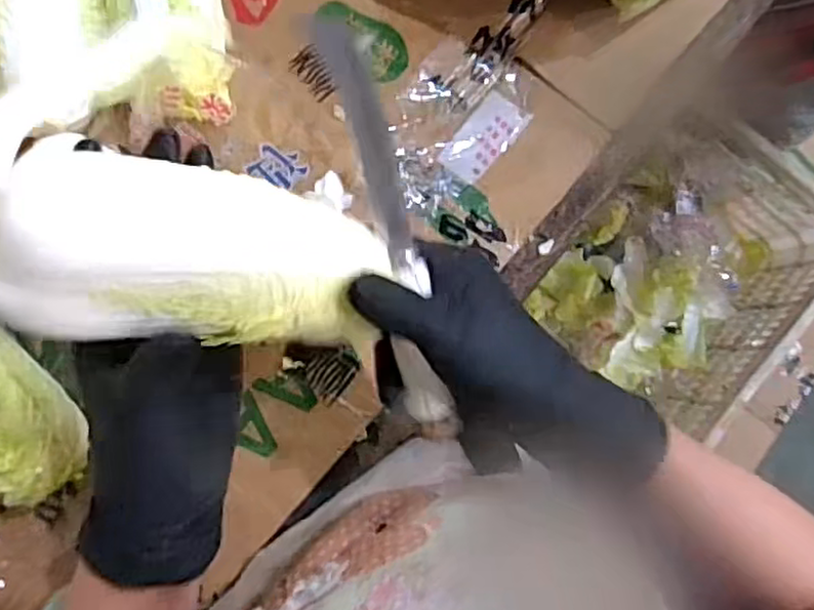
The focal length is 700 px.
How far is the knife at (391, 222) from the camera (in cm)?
32.1
